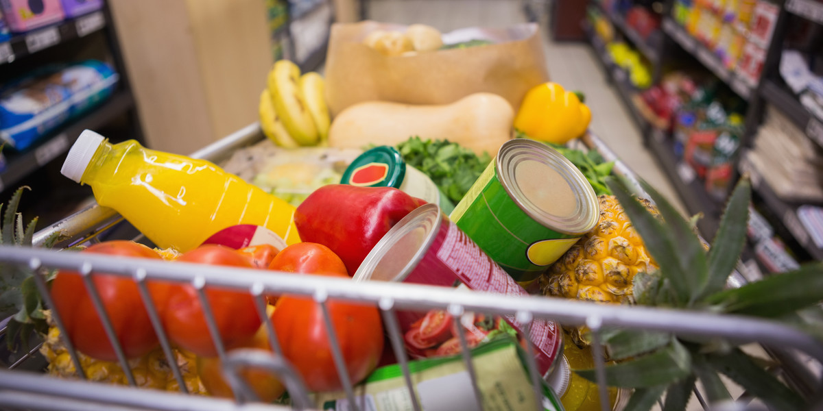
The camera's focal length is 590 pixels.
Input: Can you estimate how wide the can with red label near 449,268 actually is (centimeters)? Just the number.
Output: 7.0
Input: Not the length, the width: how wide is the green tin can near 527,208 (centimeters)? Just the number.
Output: 8.4
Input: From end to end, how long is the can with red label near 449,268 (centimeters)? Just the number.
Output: 12.9
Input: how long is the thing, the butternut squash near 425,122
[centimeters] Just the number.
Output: 21.9
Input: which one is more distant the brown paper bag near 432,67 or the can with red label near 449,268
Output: brown paper bag
